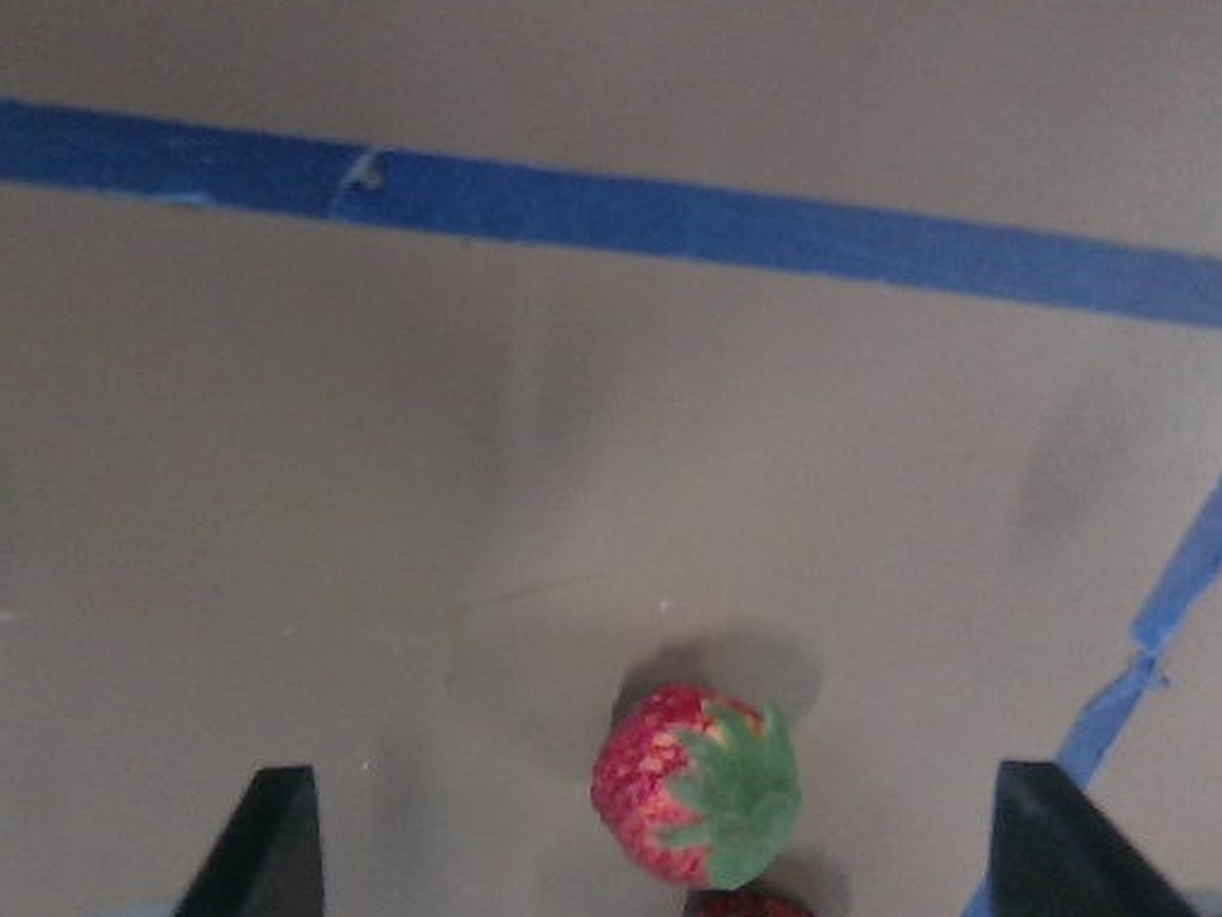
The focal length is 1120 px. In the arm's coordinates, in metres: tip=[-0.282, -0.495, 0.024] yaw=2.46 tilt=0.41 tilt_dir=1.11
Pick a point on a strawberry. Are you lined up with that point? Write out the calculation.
Strawberry: pixel (692, 788)
Where the gripper would land: (639, 726)
Offset right in the image ≈ 0.007 m
Offset up in the image ≈ -0.005 m
Image right, in the arm's axes = (cos(yaw), sin(yaw)) = (cos(2.46), sin(2.46)) = (-0.777, 0.630)
Image up, in the arm's axes = (-sin(yaw), cos(yaw)) = (-0.630, -0.777)
Move = offset right * image right + offset up * image up = 0.007 * (-0.777, 0.630) + (-0.005) * (-0.630, -0.777) = (-0.002, 0.008) m
Goal = tip + move = (-0.282, -0.495) + (-0.002, 0.008) = (-0.284, -0.487) m
Distance to move = sqrt((-0.002)^2 + 0.008^2) = 0.008 m
Lined up (within 0.02 m)? 0.008 < 0.02, so yes
